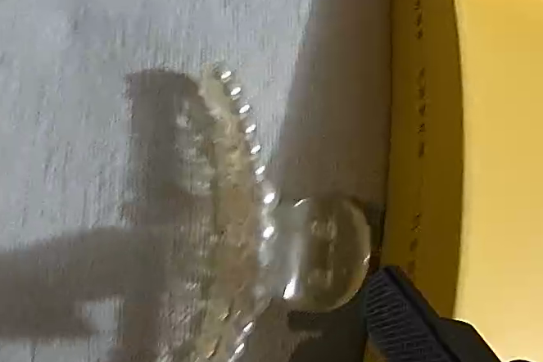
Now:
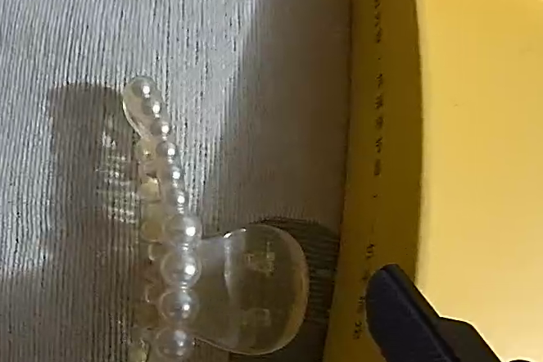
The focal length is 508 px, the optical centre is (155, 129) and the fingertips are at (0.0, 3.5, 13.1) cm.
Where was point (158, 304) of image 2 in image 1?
[240, 262]
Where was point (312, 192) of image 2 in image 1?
[363, 170]
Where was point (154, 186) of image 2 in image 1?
[235, 158]
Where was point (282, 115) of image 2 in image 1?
[339, 102]
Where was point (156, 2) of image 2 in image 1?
out of view
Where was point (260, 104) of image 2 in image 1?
[320, 92]
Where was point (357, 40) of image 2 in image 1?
[399, 38]
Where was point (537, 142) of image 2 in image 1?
out of view
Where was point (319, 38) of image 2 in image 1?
[367, 36]
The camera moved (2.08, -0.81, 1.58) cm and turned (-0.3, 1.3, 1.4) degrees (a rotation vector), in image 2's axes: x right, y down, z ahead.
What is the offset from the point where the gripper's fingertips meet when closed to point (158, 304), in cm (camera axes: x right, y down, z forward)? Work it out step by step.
Match in image 1: (240, 262)
Lens distortion: small
Corrected for the turn = (240, 262) rotated by (0.3, -1.3, -1.4) degrees = (231, 257)
Parallax in x = 231 - 158 = 73 px
Pixels from centre = 231 - 155 = 76 px
Depth = (focal length * move right - pixels from centre * move ahead) / parallax = (508 * 2.08 - 76 * 1.58) / 73 = (1056.64 - 120.08) / 73 = 936.56 / 73 = 12.8 cm
Right of the camera ~ 0.1 cm
Down from the camera ~ 4.6 cm
Offset = (right, down, depth) - fingertips = (0.1, 4.6, 12.8) - (0.0, 3.5, 13.1) = (0.1, 1.1, -0.3) cm
Is that point where the fingertips would close? maybe
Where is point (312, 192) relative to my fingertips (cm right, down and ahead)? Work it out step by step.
Match in image 1: (363, 170)
Lens distortion: too large to triangulate
Depth by eye ~ 16.3 cm
Right of the camera ~ 5.2 cm
Down from the camera ~ 2.1 cm
Offset = (right, down, depth) - fingertips = (5.2, 2.1, 16.3) - (0.0, 3.5, 13.1) = (5.2, -1.4, 3.2) cm
Is that point where the fingertips would close? no
